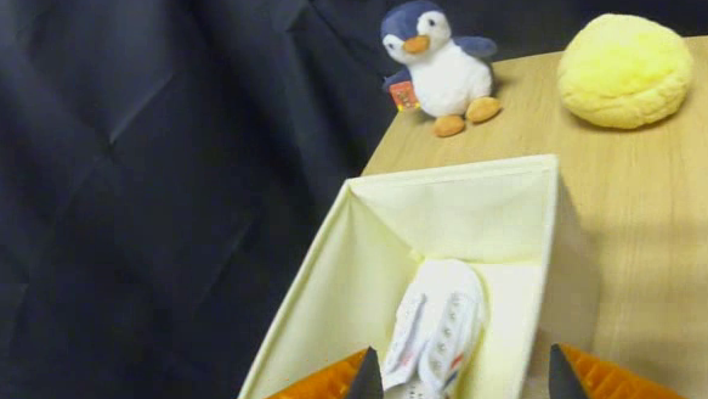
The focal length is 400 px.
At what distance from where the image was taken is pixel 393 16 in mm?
501

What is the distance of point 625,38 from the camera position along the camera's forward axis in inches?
12.65

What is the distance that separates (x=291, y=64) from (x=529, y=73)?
58.6 cm

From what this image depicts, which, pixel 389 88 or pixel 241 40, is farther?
pixel 241 40

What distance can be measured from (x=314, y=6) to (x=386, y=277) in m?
0.79

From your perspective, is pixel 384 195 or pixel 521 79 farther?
pixel 521 79

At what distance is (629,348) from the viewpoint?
25.0cm

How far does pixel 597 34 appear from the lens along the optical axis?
0.35 meters

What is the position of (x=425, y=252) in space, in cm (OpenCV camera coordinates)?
(7.5, 6.5, 41.5)

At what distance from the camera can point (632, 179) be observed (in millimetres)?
348

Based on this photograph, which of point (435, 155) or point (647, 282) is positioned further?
point (435, 155)

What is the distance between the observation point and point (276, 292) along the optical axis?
3.261 ft

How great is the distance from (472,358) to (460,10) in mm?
722

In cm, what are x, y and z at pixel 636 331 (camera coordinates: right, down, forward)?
(22.8, 13.3, 25.5)

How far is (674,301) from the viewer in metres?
0.25

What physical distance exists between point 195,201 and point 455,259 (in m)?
0.67

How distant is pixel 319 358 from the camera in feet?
1.04
